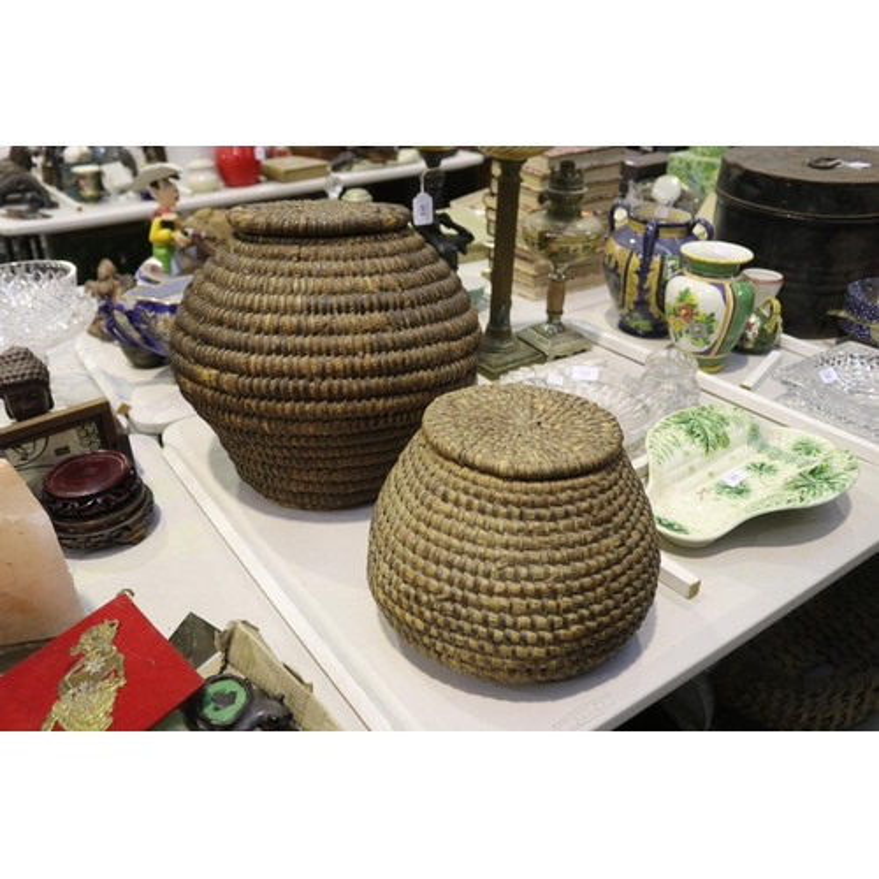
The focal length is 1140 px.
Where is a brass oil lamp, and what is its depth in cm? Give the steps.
Pixel: (561, 252)
Edge pixels: (552, 359), (566, 160)
Apparent span = √((566 − 552)² + (359 − 160)²) = 199 px
Physical span ≈ 32.0 cm
Distance from the camera = focal length × physical span / apparent span = 1140 × 32.0 / 199 = 183.3 cm
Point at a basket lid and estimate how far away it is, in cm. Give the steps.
Pixel: (523, 431)
Edge pixels: (422, 422), (621, 442)
Apparent span = √((621 − 422)² + (442 − 422)²) = 200 px
Physical span ≈ 21.7 cm
Distance from the camera = focal length × physical span / apparent span = 1140 × 21.7 / 200 = 123.7 cm
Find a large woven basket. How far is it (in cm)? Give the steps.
Pixel: (322, 345)
Edge pixels: (266, 496), (375, 204)
Apparent span = √((375 − 266)² + (496 − 204)²) = 312 px
Physical span ≈ 37.2 cm
Distance from the camera = focal length × physical span / apparent span = 1140 × 37.2 / 312 = 135.9 cm
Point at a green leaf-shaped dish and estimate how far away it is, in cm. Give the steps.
Pixel: (735, 472)
Edge pixels: (649, 477), (857, 463)
Apparent span = √((857 − 649)² + (477 − 463)²) = 208 px
Physical span ≈ 28.0 cm
Distance from the camera = focal length × physical span / apparent span = 1140 × 28.0 / 208 = 153.5 cm
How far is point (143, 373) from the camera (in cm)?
181.3
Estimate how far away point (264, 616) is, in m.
1.340
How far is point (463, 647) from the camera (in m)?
1.203
